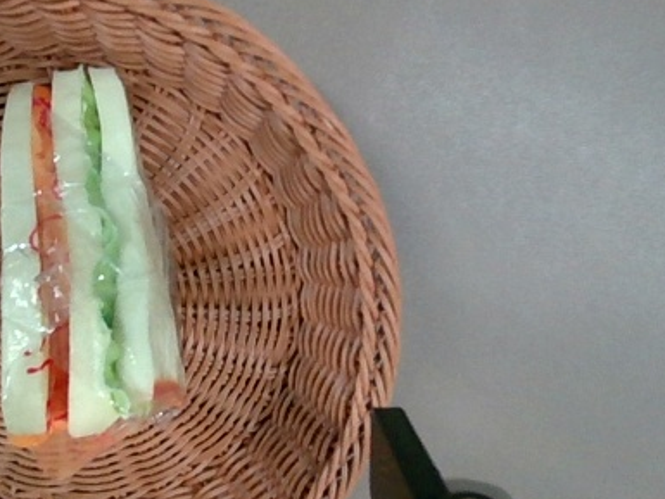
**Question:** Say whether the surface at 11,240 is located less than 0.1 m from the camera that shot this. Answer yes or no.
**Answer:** no

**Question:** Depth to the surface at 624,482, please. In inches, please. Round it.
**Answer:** about 15 in

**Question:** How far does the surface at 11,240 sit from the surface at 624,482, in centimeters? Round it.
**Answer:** about 32 cm

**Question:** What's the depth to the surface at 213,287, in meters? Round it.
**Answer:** about 0.30 m

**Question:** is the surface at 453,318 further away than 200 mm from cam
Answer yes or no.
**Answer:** yes

